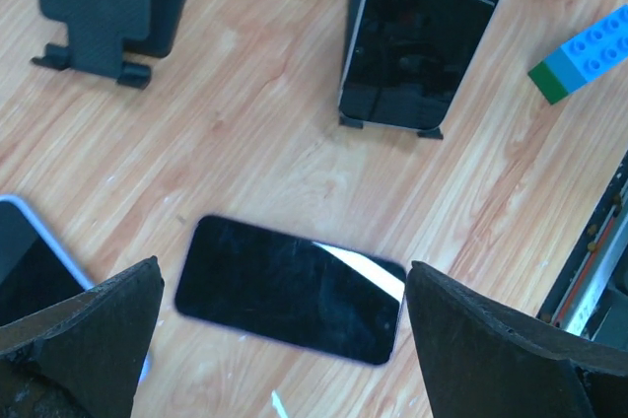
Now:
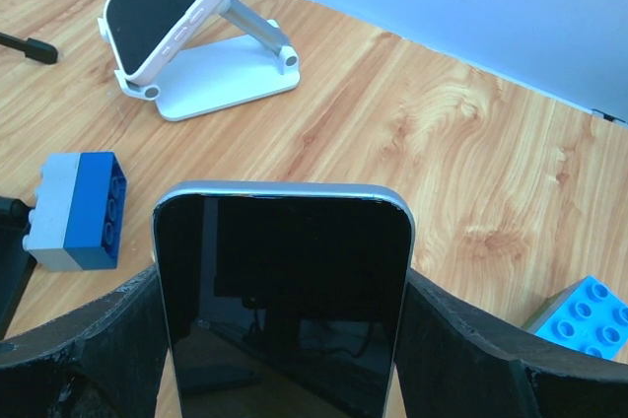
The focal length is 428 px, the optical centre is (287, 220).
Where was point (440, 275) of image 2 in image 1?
[506, 10]
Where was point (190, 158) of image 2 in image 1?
out of view
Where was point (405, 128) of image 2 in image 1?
out of view
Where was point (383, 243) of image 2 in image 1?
moved
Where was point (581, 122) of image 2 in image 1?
out of view
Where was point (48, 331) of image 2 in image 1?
on the gripper
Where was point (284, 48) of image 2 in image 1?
out of view
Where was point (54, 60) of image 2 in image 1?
out of view
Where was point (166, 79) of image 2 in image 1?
out of view
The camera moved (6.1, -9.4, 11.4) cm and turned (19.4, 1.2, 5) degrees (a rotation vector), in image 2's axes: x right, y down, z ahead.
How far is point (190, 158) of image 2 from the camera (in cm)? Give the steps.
In image 1: out of view, so can't triangulate
Estimated depth ~ 29.5 cm
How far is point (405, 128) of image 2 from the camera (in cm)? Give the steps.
In image 1: out of view, so can't triangulate
Estimated depth ~ 31.9 cm
